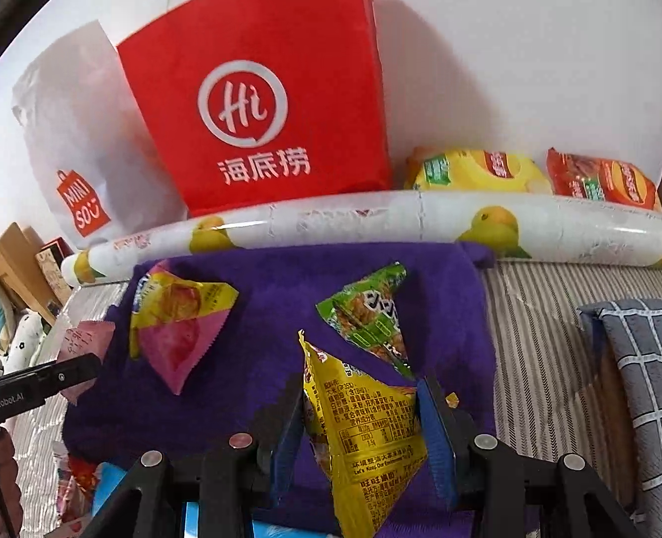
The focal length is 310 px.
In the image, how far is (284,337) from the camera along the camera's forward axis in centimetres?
23.6

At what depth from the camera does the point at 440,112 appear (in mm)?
317

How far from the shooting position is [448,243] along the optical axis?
22.9 cm

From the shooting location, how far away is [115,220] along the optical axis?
305 mm

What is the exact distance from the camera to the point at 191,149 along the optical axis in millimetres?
268

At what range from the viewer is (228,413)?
197 millimetres

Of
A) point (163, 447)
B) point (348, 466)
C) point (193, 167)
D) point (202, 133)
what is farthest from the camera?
point (193, 167)

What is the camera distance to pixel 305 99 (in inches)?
8.71

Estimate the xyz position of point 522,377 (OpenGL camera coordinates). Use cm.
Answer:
(13.6, -7.5, -17.8)

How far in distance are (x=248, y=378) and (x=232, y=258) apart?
11.3 centimetres

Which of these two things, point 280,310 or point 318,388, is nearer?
point 318,388

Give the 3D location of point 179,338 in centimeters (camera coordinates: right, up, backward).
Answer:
(-12.2, -5.2, -21.9)

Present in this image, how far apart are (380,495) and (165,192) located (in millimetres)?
371

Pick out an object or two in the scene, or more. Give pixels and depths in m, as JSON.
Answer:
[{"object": "yellow packet", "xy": [368, 439], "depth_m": 0.089}, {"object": "yellow pack", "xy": [472, 171], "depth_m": 0.281}, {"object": "orange-red pack", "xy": [601, 181], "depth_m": 0.248}]

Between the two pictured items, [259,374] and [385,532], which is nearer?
[385,532]

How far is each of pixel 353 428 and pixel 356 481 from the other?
0.72 inches

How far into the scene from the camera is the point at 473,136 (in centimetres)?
32.7

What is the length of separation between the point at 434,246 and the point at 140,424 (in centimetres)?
28.7
